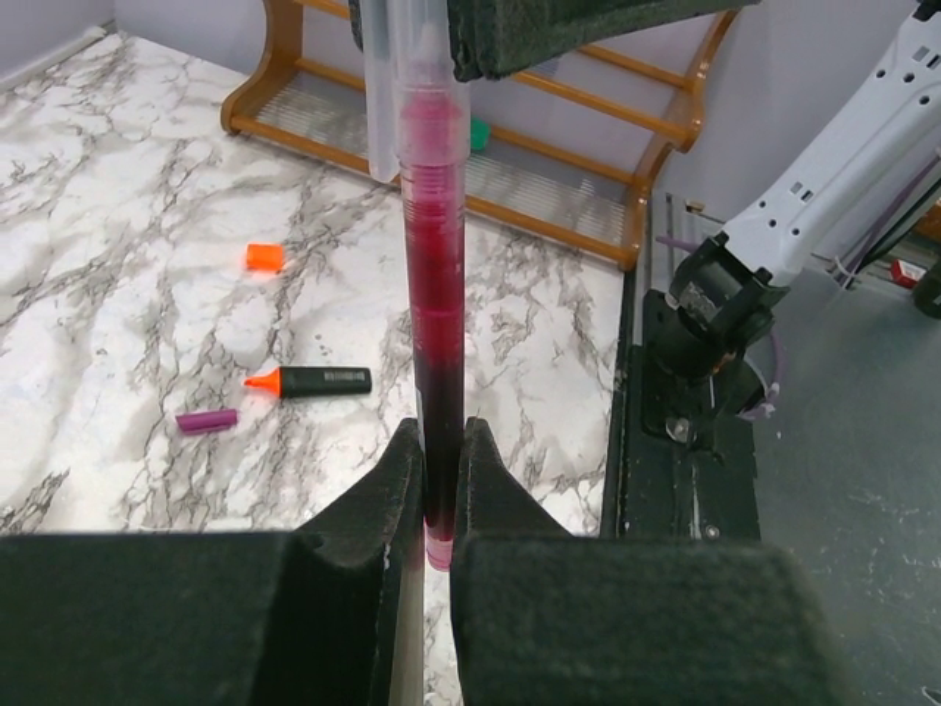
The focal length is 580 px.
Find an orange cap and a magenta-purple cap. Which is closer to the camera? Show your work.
Orange cap: at (263, 259), depth ≈ 53.6 cm
Magenta-purple cap: at (208, 422), depth ≈ 42.4 cm
Compare the depths: 42.4 < 53.6
Answer: magenta-purple cap
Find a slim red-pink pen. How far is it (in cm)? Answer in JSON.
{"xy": [437, 264], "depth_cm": 9.5}
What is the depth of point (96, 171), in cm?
57.1
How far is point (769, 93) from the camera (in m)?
0.67
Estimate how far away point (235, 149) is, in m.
0.65
